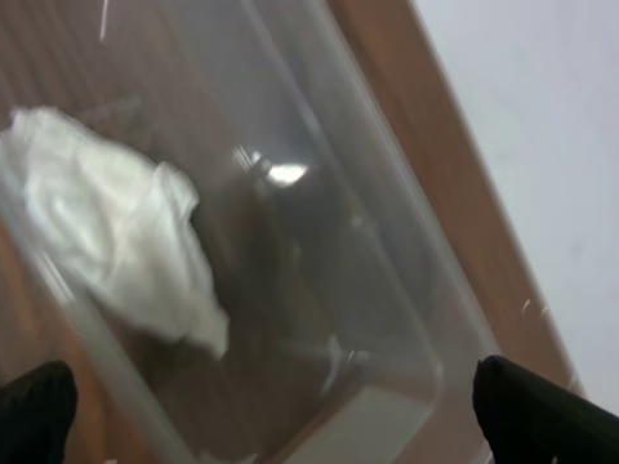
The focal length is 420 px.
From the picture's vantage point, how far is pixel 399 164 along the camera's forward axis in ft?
1.050

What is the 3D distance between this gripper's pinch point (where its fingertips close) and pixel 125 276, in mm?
114

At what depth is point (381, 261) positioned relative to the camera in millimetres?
296

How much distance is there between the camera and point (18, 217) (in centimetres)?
17.9

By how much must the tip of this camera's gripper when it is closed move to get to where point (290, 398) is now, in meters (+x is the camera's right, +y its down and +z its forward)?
(-0.002, 0.061, 0.144)

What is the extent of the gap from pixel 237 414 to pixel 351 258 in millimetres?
120

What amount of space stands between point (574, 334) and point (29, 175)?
42.4 centimetres

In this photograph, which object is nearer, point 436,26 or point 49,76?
point 49,76

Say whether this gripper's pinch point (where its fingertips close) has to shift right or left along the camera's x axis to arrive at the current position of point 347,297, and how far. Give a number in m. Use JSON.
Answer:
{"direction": "right", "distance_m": 0.033}

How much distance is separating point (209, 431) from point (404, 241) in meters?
0.182

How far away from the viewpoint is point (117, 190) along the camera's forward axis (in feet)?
0.604

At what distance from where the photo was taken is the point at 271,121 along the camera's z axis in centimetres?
26.1

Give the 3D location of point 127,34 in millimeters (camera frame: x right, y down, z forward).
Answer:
(-99, -107, 219)

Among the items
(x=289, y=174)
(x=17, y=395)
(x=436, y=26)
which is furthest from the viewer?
(x=436, y=26)

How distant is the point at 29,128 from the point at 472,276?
1.040ft

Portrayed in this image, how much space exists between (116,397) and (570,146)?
13.36 inches

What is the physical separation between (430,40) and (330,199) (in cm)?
18.2

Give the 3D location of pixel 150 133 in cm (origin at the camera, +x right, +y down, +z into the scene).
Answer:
(-8.6, -5.3, 21.9)

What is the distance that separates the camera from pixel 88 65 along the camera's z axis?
0.205m

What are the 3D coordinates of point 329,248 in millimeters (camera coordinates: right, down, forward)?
(12, 10, 273)

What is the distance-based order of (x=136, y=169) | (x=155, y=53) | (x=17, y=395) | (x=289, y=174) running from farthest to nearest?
(x=289, y=174) → (x=155, y=53) → (x=136, y=169) → (x=17, y=395)

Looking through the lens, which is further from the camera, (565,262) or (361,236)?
(565,262)

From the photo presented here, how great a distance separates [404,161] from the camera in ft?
1.062

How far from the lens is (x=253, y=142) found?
0.253m

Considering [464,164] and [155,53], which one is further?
[464,164]

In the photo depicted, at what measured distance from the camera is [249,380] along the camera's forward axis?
227mm

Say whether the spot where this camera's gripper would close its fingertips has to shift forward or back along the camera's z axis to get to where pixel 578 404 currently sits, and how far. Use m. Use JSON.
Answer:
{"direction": "back", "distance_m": 0.022}
